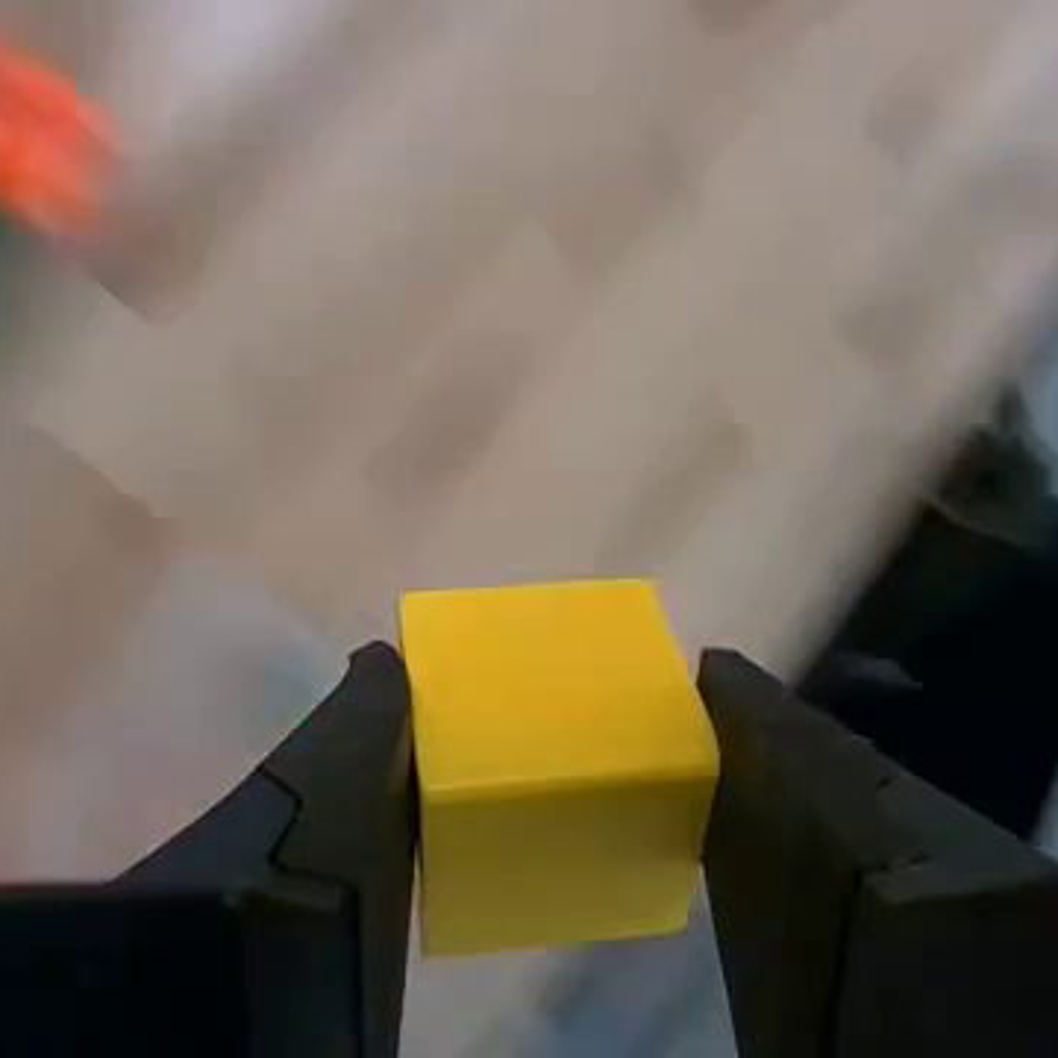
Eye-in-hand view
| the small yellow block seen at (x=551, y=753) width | 2.8 cm |
